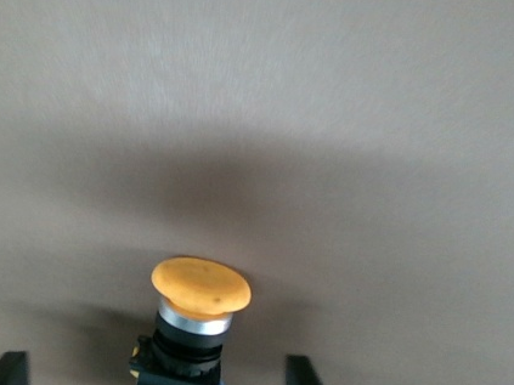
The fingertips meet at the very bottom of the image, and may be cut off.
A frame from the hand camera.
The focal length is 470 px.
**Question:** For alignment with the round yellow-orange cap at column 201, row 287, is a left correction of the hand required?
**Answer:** nope

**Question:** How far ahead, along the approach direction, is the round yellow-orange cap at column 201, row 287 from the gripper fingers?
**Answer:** 0.8 inches

